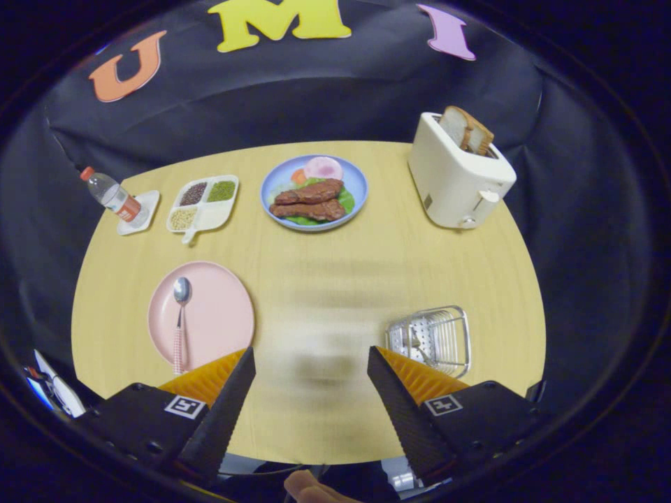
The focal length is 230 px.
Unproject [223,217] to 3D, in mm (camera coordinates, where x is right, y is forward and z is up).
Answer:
(-219, 400, 78)

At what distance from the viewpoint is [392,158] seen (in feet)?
1.662

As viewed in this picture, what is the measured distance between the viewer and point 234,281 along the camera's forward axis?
1.073 feet

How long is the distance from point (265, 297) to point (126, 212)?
41.7cm

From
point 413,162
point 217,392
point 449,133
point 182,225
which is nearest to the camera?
point 217,392

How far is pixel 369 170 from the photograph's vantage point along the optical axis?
0.481m

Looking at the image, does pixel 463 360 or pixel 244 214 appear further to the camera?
pixel 244 214

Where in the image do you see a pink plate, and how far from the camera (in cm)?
[212, 307], 31.9 cm

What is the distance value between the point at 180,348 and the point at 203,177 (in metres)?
0.472

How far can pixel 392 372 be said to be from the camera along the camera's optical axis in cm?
10.5

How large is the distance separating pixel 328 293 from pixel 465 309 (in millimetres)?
236

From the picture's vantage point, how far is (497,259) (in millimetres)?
370

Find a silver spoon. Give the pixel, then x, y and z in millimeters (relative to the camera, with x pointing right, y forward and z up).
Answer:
(182, 297), at (-262, 314, -92)

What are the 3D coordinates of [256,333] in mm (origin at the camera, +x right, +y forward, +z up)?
(-119, 310, -145)

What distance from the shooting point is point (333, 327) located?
0.316m

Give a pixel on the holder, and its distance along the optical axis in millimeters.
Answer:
(432, 339), 297 millimeters

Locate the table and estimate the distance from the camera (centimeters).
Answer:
(320,272), 36.1 centimeters

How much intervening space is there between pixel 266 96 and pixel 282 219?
44.5 centimetres

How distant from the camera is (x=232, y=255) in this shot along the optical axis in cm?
37.7

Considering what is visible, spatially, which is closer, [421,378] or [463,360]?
[421,378]

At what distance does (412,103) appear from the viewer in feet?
1.667
